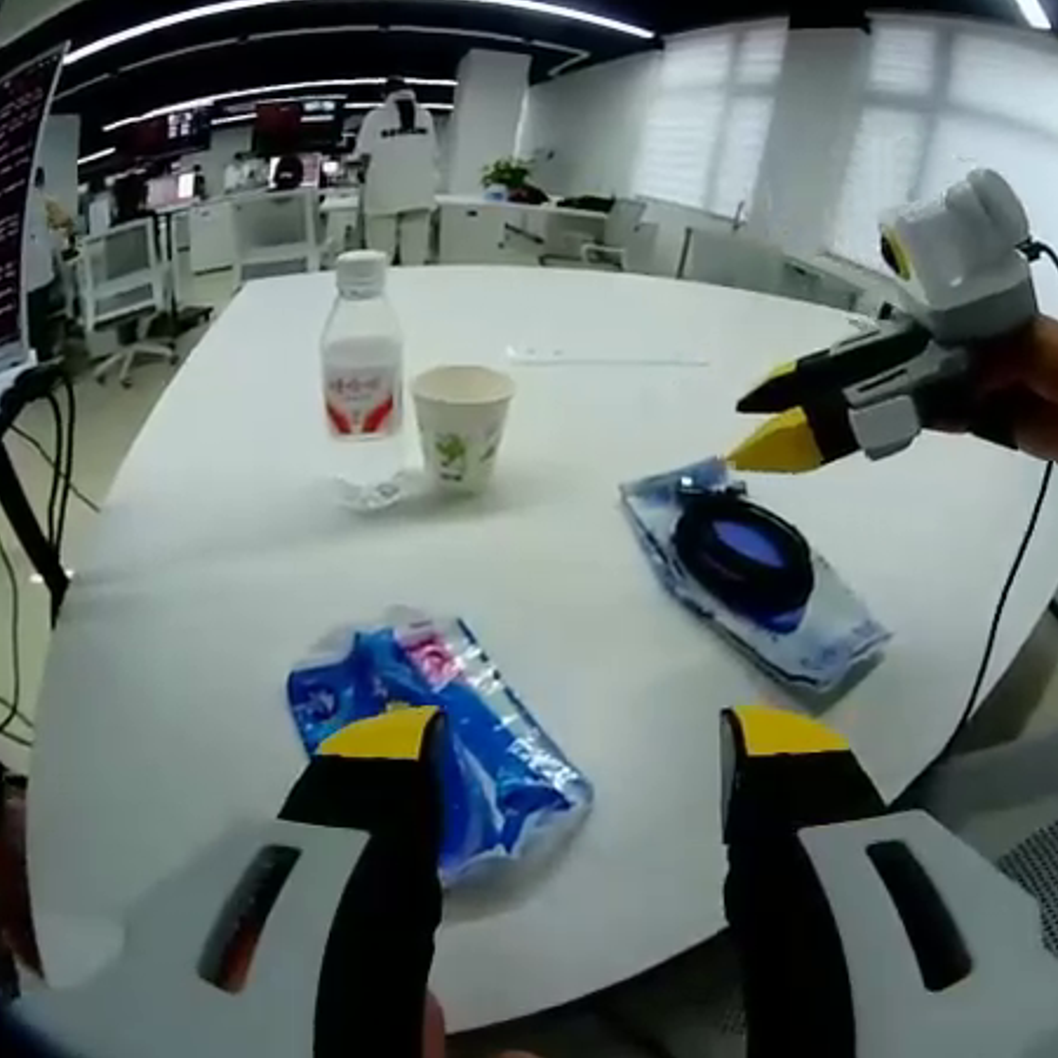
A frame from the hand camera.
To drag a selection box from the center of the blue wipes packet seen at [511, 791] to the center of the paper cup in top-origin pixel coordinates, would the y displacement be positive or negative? Negative
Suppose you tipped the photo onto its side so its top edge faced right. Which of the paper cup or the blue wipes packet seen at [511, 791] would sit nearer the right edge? The paper cup
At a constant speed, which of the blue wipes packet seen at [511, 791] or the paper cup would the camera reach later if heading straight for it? The paper cup
